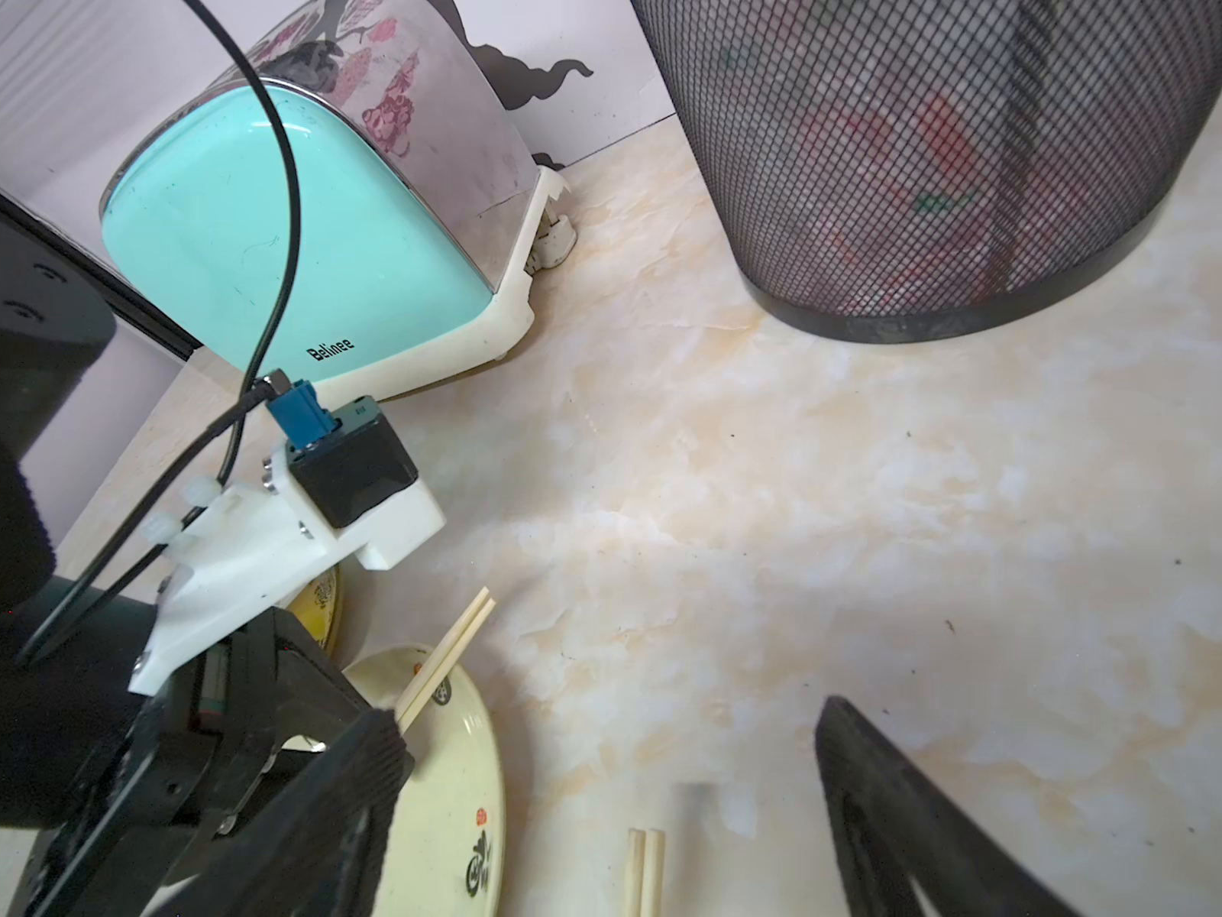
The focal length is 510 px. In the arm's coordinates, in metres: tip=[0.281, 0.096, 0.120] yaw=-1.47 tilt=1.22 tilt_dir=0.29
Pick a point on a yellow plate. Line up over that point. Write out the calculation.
Yellow plate: pixel (448, 832)
Where the gripper would land: (757, 815)
Offset right in the image: about -0.123 m
Offset up in the image: about 0.000 m
Image right, in the arm's axes = (cos(yaw), sin(yaw)) = (cos(-1.47), sin(-1.47)) = (0.101, -0.995)
Image up, in the arm's axes = (-sin(yaw), cos(yaw)) = (0.995, 0.101)
Move = offset right * image right + offset up * image up = -0.123 * (0.101, -0.995) + 0.000 * (0.995, 0.101) = (-0.012, 0.122) m
Goal = tip + move = (0.281, 0.096) + (-0.012, 0.122) = (0.269, 0.218) m
Length of the move = sqrt((-0.012)^2 + 0.122^2) = 0.123 m
Lined up before the move (within 0.02 m)? 0.123 >= 0.02, so no
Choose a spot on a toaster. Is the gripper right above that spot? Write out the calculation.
Toaster: pixel (428, 192)
Where the gripper would land: (757, 815)
Offset right in the image: about -0.110 m
Offset up in the image: about 0.273 m
Image right, in the arm's axes = (cos(yaw), sin(yaw)) = (cos(-1.47), sin(-1.47)) = (0.101, -0.995)
Image up, in the arm's axes = (-sin(yaw), cos(yaw)) = (0.995, 0.101)
Move = offset right * image right + offset up * image up = -0.110 * (0.101, -0.995) + 0.273 * (0.995, 0.101) = (0.261, 0.137) m
Goal = tip + move = (0.281, 0.096) + (0.261, 0.137) = (0.542, 0.233) m
Length of the move = sqrt(0.261^2 + 0.137^2) = 0.295 m
Lined up (within 0.02 m)? 0.295 >= 0.02, so no
